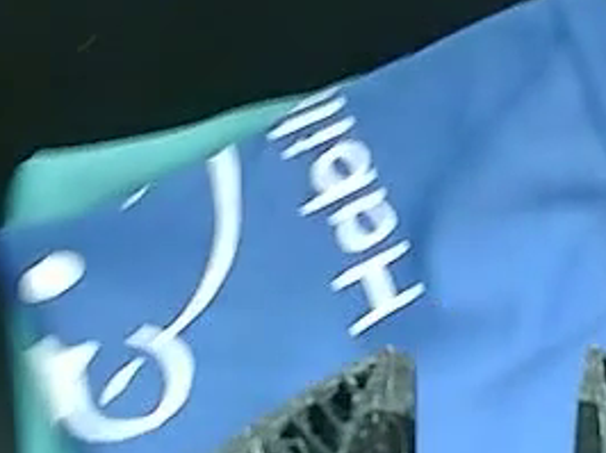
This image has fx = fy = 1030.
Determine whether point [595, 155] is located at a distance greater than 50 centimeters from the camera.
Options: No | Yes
No

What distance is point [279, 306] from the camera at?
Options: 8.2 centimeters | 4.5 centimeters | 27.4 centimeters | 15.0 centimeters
27.4 centimeters

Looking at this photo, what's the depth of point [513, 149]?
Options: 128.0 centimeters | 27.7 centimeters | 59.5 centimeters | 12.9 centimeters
27.7 centimeters

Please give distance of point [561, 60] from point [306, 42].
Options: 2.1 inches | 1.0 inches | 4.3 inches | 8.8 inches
4.3 inches

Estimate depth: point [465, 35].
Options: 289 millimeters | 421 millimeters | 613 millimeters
289 millimeters

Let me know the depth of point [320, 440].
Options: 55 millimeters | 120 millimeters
120 millimeters

